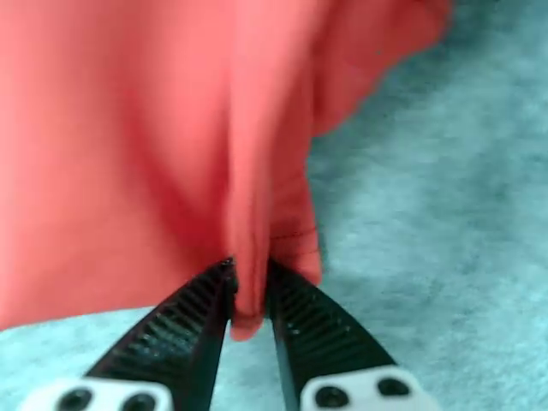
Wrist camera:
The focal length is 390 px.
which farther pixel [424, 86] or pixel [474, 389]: Pixel [474, 389]
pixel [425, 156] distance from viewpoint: 0.125 meters
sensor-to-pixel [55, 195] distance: 0.116 meters
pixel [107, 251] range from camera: 0.122 meters
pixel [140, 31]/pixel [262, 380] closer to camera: Pixel [140, 31]
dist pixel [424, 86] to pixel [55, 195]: 0.115 meters
